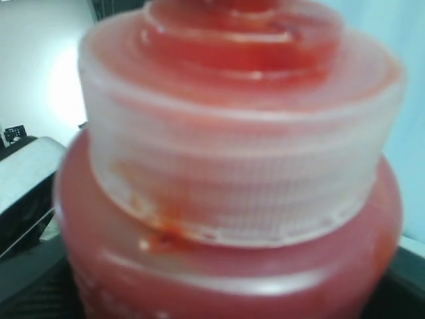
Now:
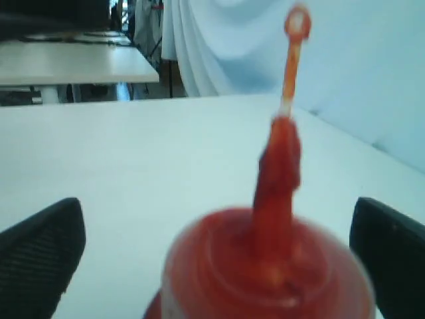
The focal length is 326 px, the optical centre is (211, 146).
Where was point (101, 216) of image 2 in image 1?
out of view
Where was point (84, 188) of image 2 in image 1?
out of view
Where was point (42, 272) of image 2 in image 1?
on the gripper
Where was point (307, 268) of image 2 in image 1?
on the gripper
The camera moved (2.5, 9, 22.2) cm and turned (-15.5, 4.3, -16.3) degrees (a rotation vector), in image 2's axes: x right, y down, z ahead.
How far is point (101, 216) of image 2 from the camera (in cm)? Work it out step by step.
Same point in image 1: out of view, so can't triangulate
Depth by eye ≈ 37.8 cm
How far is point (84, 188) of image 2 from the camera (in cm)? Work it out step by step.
Same point in image 1: out of view, so can't triangulate
Depth by eye ≈ 43.2 cm
